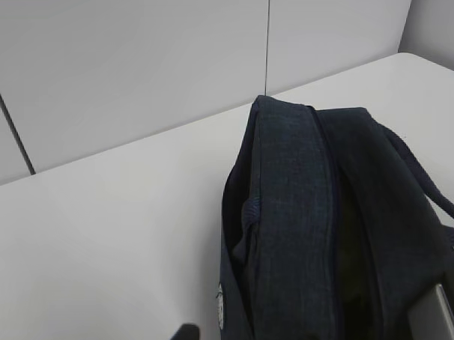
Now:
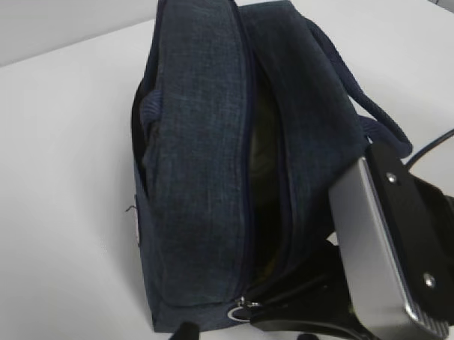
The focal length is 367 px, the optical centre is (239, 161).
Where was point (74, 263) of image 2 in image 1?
[155, 337]
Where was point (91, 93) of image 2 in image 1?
[178, 175]
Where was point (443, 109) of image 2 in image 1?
out of view
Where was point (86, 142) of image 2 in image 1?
[172, 219]
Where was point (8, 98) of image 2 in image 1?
[110, 176]
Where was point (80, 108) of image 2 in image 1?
[168, 188]
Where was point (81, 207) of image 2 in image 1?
[164, 282]
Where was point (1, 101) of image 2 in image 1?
[105, 179]
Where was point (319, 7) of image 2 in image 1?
[388, 99]
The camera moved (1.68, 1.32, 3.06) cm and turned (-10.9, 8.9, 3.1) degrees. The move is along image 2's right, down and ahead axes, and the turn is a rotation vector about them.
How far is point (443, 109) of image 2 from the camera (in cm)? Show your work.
In image 1: out of view, so can't triangulate
Depth ~ 45.7 cm
